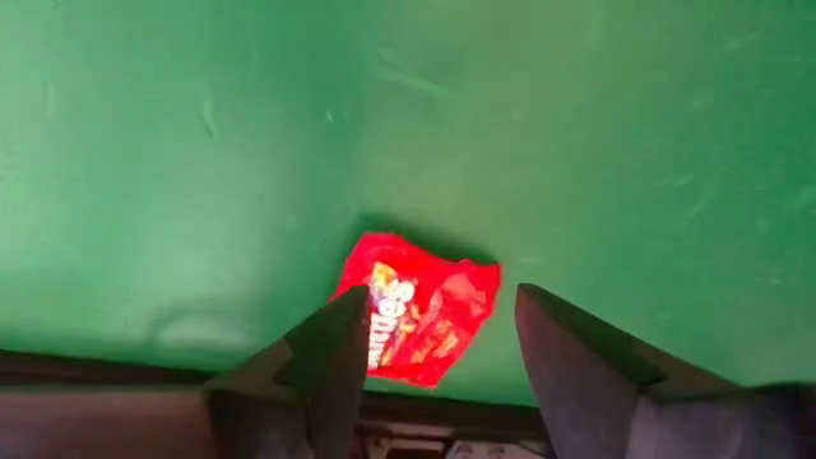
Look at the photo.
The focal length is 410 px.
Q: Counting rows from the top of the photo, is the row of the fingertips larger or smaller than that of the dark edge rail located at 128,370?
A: smaller
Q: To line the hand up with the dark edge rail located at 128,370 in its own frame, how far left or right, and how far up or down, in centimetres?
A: 13.7 cm left; 6.5 cm down
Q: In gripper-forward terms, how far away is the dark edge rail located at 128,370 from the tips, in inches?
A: about 2.1 in
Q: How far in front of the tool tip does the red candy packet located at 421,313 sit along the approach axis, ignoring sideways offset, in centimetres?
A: about 5.6 cm
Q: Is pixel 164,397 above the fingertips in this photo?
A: no
